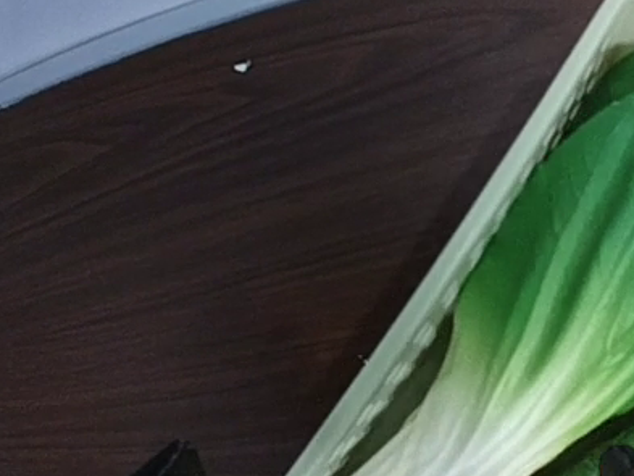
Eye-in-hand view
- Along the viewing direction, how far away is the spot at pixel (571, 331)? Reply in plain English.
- The camera is separated from the spot at pixel (571, 331) by 14.7 centimetres.
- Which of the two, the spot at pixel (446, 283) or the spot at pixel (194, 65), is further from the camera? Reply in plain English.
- In terms of distance to the camera, between the spot at pixel (446, 283) and the spot at pixel (194, 65) the larger belongs to the spot at pixel (194, 65).
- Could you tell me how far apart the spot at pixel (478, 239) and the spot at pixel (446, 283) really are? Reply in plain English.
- The distance separating the spot at pixel (478, 239) and the spot at pixel (446, 283) is roughly 1.6 centimetres.
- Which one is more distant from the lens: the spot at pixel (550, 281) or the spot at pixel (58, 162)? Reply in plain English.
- Comparing how far the spot at pixel (550, 281) and the spot at pixel (58, 162) are from the camera, the farther is the spot at pixel (58, 162).
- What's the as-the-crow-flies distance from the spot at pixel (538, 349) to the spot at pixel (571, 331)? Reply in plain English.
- As the crow flies, the spot at pixel (538, 349) to the spot at pixel (571, 331) is 1.1 centimetres.
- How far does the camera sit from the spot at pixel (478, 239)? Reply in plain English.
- From the viewpoint of this photo, the spot at pixel (478, 239) is 15.0 centimetres away.
